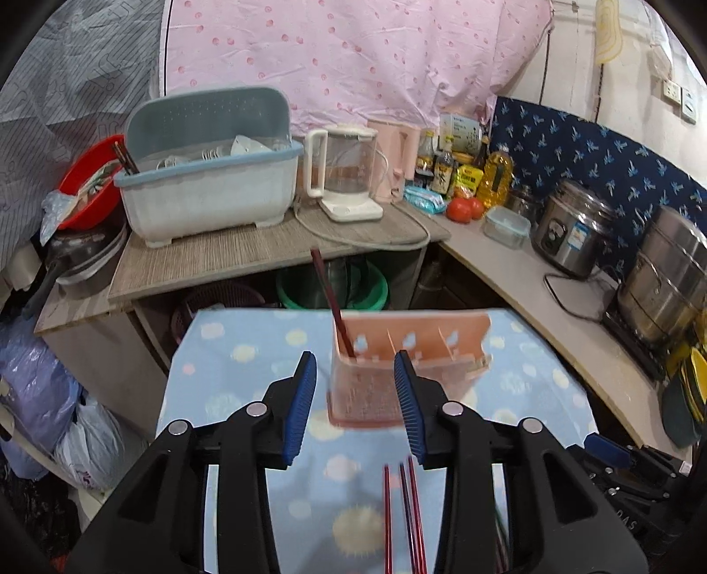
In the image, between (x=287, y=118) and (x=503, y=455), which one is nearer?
(x=503, y=455)

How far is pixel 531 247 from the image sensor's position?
765mm

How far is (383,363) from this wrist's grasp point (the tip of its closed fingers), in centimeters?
11.2

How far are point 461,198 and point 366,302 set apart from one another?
0.451 m

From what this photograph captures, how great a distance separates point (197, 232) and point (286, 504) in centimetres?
53.1

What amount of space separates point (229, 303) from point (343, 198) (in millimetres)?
453

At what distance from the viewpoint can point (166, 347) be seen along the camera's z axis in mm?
554

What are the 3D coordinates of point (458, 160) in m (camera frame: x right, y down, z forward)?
(0.429, -0.522, 0.980)

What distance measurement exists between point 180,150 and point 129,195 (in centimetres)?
26.6

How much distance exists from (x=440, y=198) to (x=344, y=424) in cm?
79.2

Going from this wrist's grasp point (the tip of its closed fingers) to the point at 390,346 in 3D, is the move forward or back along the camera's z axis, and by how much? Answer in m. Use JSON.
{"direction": "forward", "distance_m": 0.178}

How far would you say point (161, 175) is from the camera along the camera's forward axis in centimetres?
36.8

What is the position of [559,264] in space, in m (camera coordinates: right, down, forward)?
(0.620, -0.068, 0.650)

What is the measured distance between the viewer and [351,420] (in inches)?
12.22

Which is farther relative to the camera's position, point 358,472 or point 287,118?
point 287,118

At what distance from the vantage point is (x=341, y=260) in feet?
2.442

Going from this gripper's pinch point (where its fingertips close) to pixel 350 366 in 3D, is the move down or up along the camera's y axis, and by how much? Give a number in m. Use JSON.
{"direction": "down", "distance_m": 0.036}

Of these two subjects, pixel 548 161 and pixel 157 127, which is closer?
pixel 157 127

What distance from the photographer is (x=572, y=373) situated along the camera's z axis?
41.4cm

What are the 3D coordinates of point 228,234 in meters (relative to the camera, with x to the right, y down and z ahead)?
(-0.273, -0.114, 0.542)

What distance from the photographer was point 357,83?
26.35 inches

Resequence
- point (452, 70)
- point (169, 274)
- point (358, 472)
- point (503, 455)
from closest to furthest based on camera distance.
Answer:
point (503, 455) < point (358, 472) < point (169, 274) < point (452, 70)

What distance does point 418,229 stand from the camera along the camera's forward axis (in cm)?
65.9

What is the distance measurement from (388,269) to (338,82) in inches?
24.62

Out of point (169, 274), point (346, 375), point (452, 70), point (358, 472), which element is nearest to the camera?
point (346, 375)

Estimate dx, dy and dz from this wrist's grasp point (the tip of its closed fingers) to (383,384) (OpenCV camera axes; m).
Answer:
(0.030, 0.062, 0.128)

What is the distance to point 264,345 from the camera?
1.331 ft
